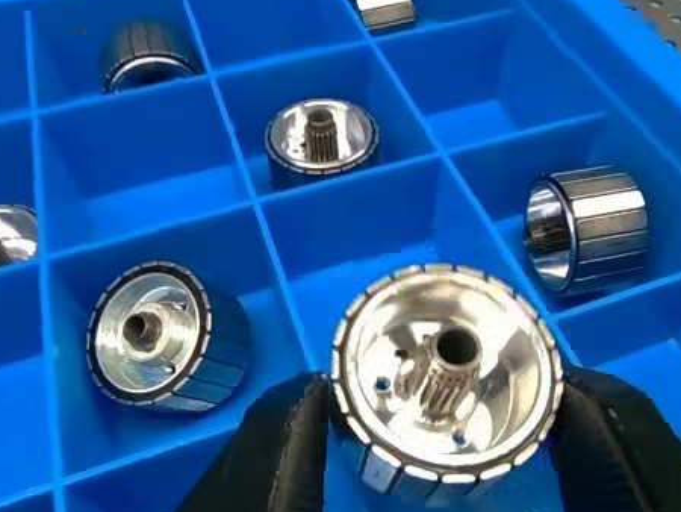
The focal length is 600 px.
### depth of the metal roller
The distance from the camera to the metal roller comes out to 4 in.

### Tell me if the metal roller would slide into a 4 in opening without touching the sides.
Yes.

